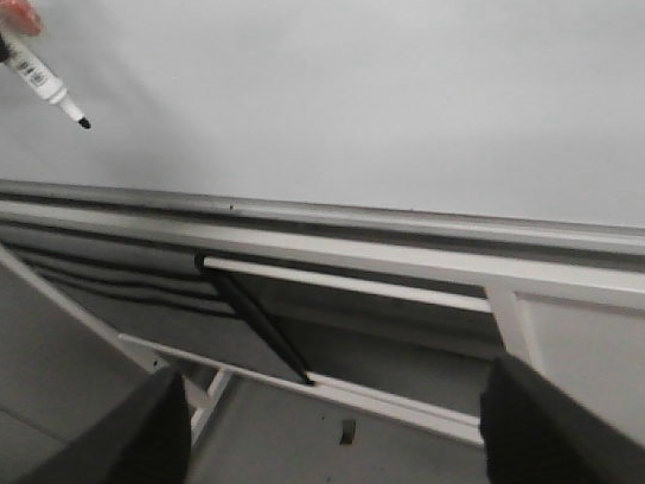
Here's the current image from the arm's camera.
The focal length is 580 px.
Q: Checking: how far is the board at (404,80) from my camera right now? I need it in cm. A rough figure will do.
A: 28 cm.
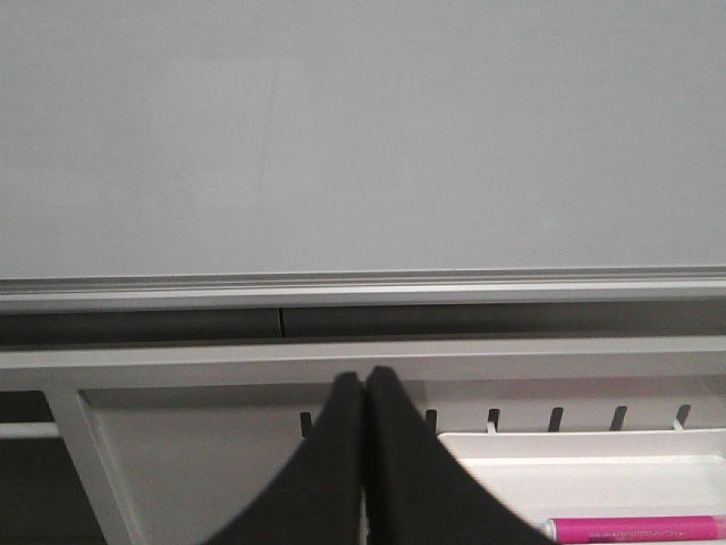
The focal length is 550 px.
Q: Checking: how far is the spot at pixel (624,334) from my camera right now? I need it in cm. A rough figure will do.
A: 33 cm.
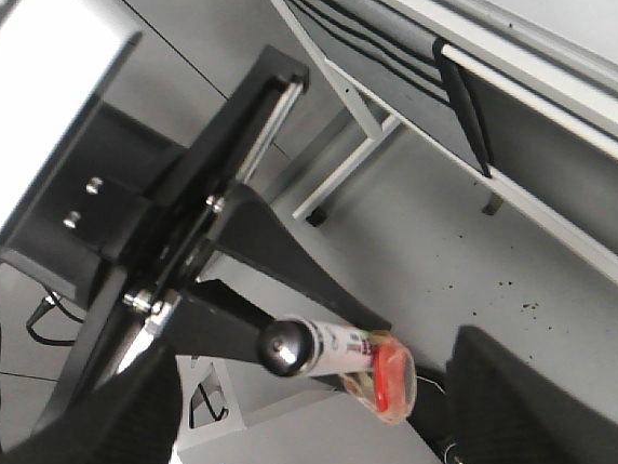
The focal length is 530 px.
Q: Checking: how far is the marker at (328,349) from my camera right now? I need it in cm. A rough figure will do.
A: 16 cm.
